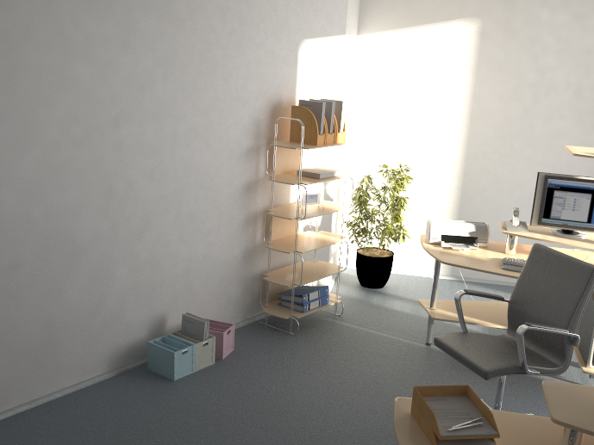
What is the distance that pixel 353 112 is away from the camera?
7005 mm

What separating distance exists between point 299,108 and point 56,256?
6.79 feet

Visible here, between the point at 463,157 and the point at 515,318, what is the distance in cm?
276

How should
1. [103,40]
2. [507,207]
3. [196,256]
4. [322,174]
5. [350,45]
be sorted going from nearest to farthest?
[103,40] → [196,256] → [322,174] → [350,45] → [507,207]

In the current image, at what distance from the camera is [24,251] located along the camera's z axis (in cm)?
411

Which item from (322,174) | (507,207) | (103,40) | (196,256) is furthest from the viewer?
(507,207)

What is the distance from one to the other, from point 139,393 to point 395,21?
13.1ft

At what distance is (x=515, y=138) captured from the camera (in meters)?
6.79

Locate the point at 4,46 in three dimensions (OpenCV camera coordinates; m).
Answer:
(-1.45, -0.87, 3.81)

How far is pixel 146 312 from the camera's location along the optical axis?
4.92 metres

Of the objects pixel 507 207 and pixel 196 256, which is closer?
pixel 196 256

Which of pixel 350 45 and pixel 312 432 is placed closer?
pixel 312 432

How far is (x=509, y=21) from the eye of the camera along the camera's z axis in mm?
6591

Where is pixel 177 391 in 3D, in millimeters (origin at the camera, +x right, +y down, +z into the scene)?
(-732, 1032, 4611)

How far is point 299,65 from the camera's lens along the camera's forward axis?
570 cm

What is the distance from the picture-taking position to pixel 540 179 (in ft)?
17.3

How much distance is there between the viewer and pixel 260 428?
167 inches

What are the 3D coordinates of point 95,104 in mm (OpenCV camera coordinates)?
(-1133, -661, 4305)

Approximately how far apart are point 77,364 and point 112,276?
57 centimetres

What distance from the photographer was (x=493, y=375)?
391 cm

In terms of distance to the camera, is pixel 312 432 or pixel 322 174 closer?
pixel 312 432

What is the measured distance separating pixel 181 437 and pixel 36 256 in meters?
1.27

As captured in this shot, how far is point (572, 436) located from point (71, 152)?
2944 millimetres
